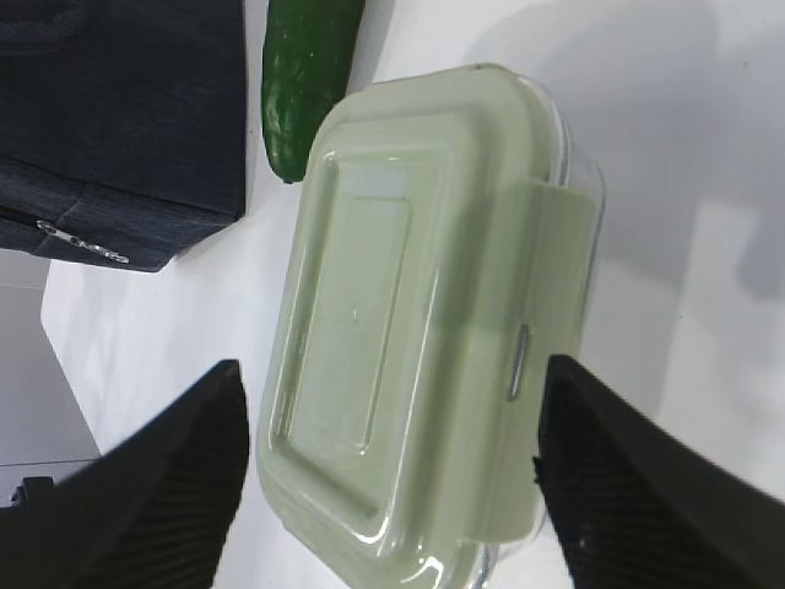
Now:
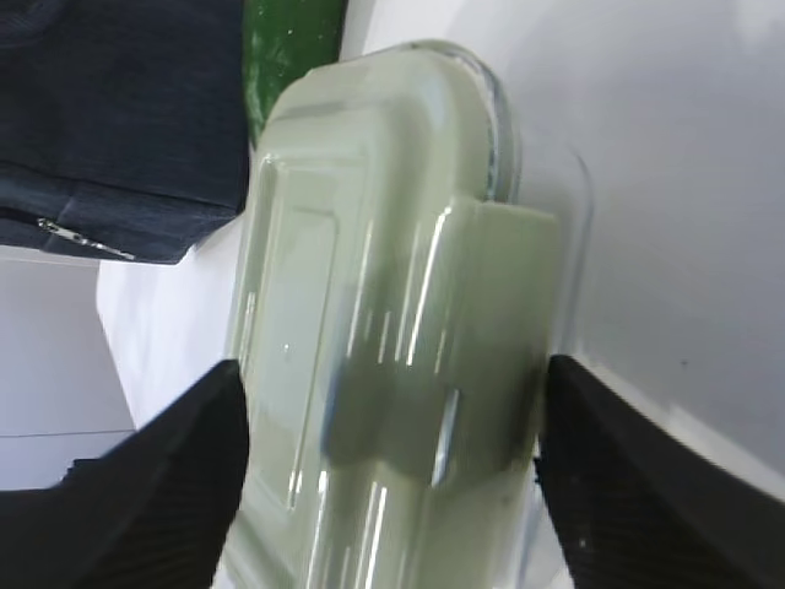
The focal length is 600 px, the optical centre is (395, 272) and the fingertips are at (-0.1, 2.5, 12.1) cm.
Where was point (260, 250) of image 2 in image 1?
[320, 236]
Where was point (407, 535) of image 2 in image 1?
[487, 449]
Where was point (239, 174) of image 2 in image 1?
[238, 183]
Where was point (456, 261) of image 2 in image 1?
[530, 226]
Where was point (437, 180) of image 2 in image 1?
[511, 168]
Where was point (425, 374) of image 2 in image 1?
[503, 314]
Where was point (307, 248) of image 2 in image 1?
[378, 230]
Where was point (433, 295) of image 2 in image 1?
[511, 252]
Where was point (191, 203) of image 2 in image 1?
[192, 208]
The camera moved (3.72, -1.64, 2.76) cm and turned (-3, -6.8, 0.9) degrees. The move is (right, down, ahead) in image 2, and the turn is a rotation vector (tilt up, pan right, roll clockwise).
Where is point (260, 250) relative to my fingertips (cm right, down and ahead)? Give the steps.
Same point in image 1: (320, 236)
Lens distortion: small
With the camera's turn undone = (320, 236) rotated by (3, 6.8, -0.9) degrees = (391, 205)
Parallax in x = 391 - 260 = 131 px
Pixels from centre = 391 - 395 = -4 px
Depth = (focal length * move right - pixels from centre * move ahead) / parallax = (600 * 3.72 - (-4) * 2.76) / 131 = (2232 - (-11.04)) / 131 = 2243.04 / 131 = 17.1 cm
Right of the camera = (x - centre x) * depth / focal length = (260 - 395) * 17.1 / 600 = -3.8 cm
Down from the camera = (y - centre y) * depth / focal length = (250 - 272) * 17.1 / 600 = -0.6 cm
From the fingertips = (right, down, depth) - fingertips = (-3.8, -0.6, 17.1) - (-0.1, 2.5, 12.1) = (-3.7, -3.1, 5.0) cm
Between the fingers? no
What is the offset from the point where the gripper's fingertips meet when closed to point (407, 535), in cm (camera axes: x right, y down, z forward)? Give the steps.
Same point in image 1: (487, 449)
Lens distortion: small
With the camera's turn undone = (487, 449) rotated by (3, 6.8, -0.9) degrees = (562, 417)
Parallax in x = 562 - 407 = 155 px
Pixels from centre = 562 - 395 = 167 px
Depth = (focal length * move right - pixels from centre * move ahead) / parallax = (600 * 3.72 - 167 * 2.76) / 155 = (2232 - 460.92) / 155 = 1771.08 / 155 = 11.4 cm
Right of the camera = (x - centre x) * depth / focal length = (407 - 395) * 11.4 / 600 = 0.2 cm
Down from the camera = (y - centre y) * depth / focal length = (535 - 272) * 11.4 / 600 = 5.0 cm
From the fingertips = (right, down, depth) - fingertips = (0.2, 5.0, 11.4) - (-0.1, 2.5, 12.1) = (0.3, 2.5, -0.7) cm
Between the fingers? no
